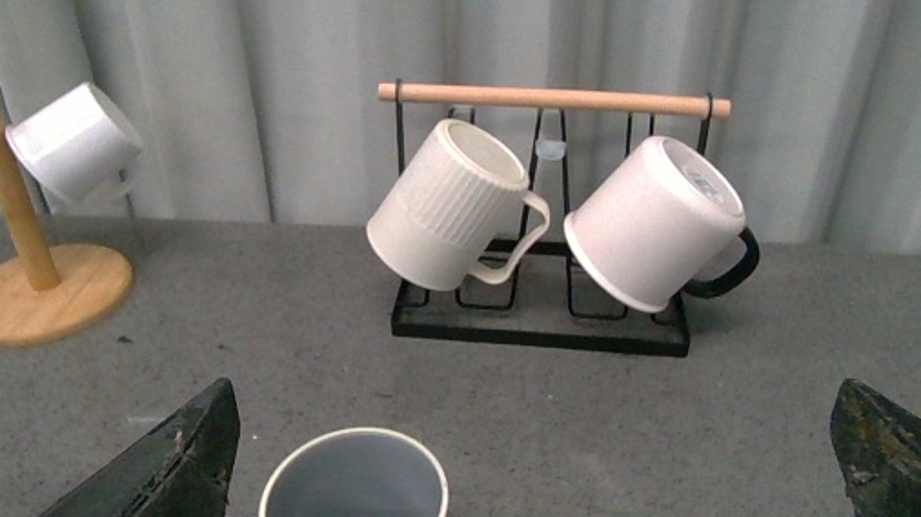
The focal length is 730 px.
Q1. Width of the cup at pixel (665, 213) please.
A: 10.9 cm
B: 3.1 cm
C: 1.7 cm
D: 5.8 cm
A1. A

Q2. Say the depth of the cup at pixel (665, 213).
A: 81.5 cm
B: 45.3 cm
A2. B

